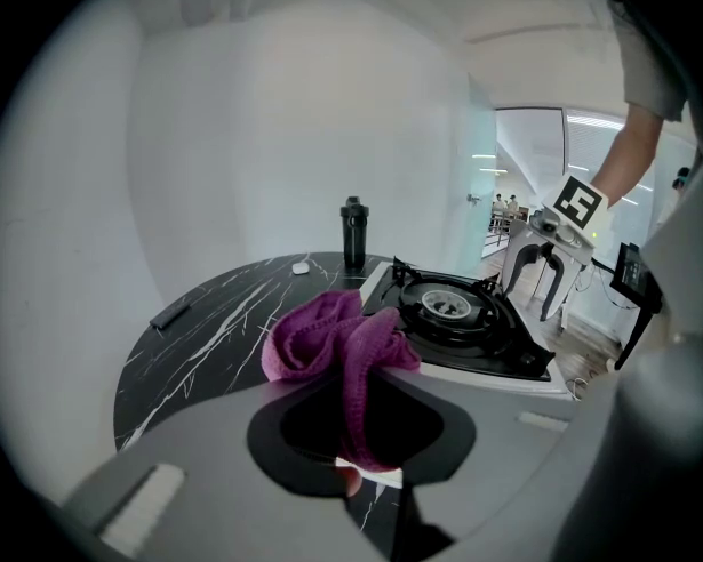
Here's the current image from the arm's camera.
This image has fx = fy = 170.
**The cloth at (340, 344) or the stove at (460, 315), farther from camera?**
the stove

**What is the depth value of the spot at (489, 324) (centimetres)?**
approx. 17 cm

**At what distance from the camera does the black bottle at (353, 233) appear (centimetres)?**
approx. 51 cm

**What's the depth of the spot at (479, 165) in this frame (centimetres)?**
approx. 143 cm

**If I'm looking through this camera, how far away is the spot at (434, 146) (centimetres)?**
approx. 108 cm

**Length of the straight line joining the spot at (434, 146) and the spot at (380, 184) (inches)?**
approx. 26 in

